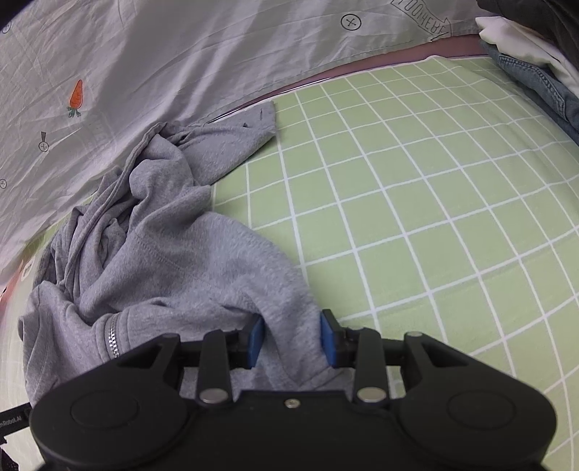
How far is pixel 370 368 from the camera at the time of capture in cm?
6.8

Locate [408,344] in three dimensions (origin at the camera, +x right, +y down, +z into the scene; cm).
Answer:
(3.7, 3.0, 8.0)

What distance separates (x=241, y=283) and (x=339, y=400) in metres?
0.108

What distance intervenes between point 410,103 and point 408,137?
0.231 feet

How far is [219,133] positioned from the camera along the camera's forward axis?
303 mm

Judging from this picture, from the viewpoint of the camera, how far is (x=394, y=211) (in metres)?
0.192

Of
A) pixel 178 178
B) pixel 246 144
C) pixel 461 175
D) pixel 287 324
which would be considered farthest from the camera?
pixel 246 144

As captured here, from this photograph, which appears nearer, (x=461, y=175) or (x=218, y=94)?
(x=461, y=175)

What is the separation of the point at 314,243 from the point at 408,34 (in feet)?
1.177

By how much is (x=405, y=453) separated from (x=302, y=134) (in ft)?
0.955

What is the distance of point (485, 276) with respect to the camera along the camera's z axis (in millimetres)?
146

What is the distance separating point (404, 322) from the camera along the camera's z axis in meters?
0.151

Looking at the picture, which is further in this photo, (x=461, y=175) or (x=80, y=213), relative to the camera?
(x=80, y=213)

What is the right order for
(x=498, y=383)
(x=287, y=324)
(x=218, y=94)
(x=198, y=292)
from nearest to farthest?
(x=498, y=383) → (x=287, y=324) → (x=198, y=292) → (x=218, y=94)

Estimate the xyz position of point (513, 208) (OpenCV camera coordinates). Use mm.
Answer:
(171, -34, 159)

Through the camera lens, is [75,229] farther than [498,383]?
Yes

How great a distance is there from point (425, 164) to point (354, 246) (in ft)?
0.335

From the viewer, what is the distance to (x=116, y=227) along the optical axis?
0.751 feet

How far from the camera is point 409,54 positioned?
30.4 cm

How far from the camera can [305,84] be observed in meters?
0.342

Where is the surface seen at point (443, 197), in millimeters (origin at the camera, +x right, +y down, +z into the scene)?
(115, -42, 185)

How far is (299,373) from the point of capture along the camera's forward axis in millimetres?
119

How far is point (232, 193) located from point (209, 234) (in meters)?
0.091
